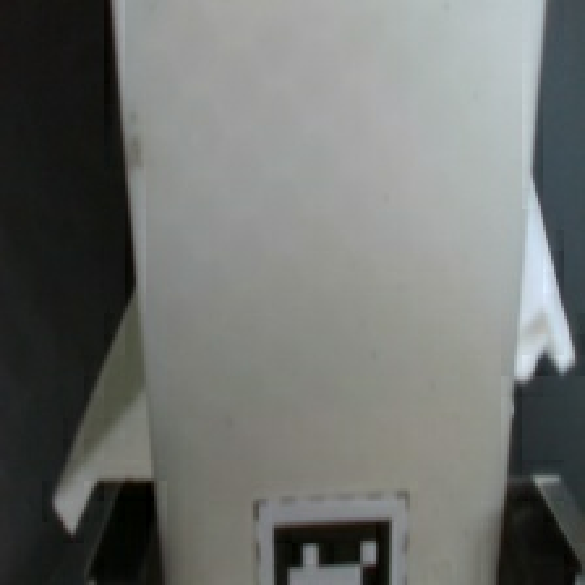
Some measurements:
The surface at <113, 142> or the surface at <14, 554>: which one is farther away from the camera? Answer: The surface at <14, 554>.
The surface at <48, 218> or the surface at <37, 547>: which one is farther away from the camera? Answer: The surface at <37, 547>.
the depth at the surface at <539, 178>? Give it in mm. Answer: 235mm.
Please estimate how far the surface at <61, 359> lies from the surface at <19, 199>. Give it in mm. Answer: 54mm.
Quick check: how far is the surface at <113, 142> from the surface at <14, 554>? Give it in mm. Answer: 173mm.
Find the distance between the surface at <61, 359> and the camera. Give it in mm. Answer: 238mm.
